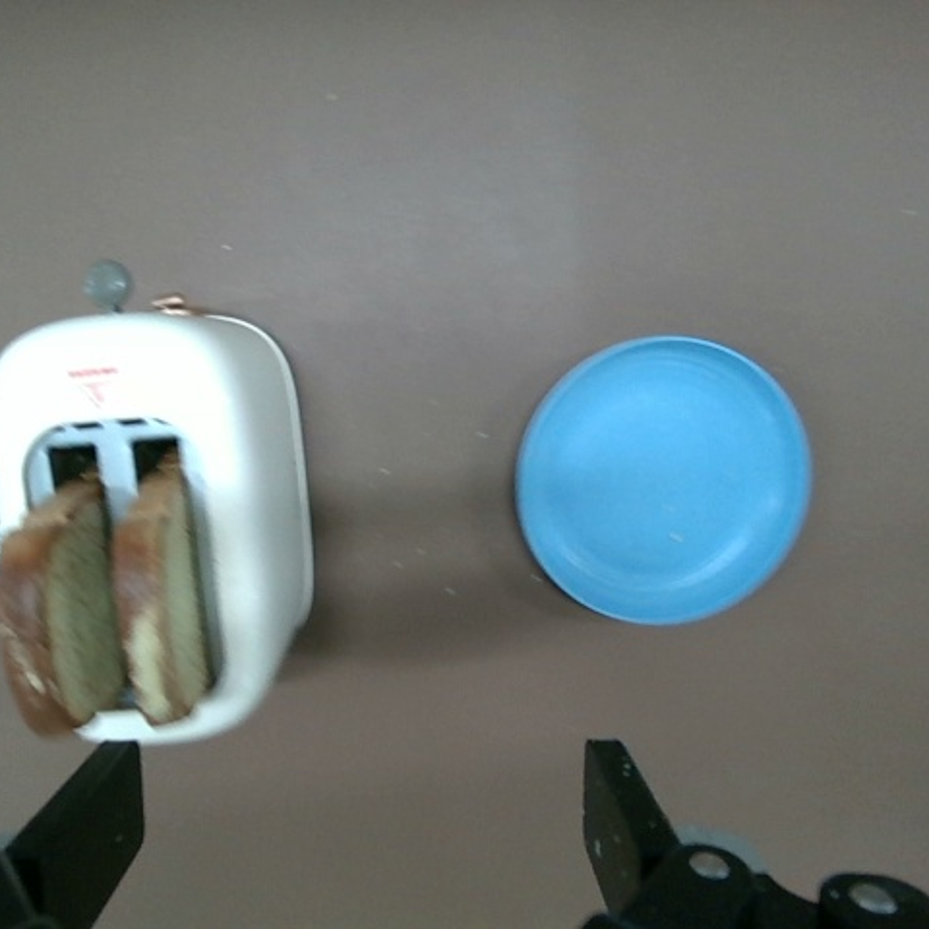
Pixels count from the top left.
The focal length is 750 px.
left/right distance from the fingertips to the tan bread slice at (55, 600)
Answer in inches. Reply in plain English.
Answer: Lining my fingers up with the tan bread slice at (55, 600) takes a sideways move of 5.6 in to the left.
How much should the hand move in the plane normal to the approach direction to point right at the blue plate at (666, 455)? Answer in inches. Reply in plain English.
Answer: The in-plane displacement from the gripper axis to the blue plate at (666, 455) amounts to 7.4 in to the right and 1.7 in up.
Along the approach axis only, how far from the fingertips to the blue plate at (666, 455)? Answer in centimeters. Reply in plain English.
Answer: The approach-axis offset between the TCP and the blue plate at (666, 455) is 36.5 cm.
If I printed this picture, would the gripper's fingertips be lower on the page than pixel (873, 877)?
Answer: No.
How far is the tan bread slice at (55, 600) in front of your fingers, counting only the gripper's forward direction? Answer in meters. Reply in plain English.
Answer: The fingertips would draw level with the tan bread slice at (55, 600) after a forward move of 0.152 m.
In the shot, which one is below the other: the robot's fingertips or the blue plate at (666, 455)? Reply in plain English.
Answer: The robot's fingertips appear below the blue plate at (666, 455) in the shot.
